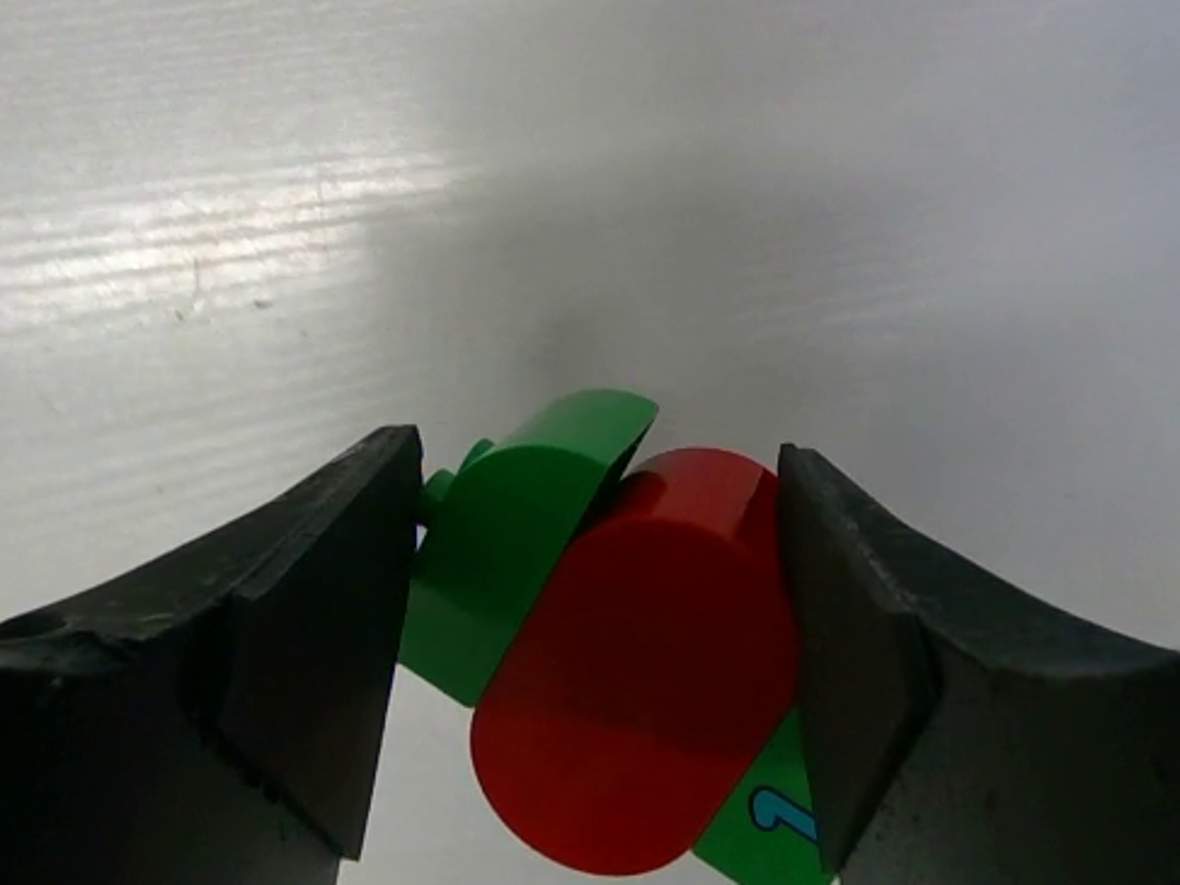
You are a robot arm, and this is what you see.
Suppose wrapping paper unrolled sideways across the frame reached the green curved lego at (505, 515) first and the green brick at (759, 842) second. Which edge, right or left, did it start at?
left

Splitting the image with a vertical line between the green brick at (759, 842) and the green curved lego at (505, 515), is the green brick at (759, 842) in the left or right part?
right

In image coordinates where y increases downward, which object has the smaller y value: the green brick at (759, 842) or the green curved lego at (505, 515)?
the green curved lego

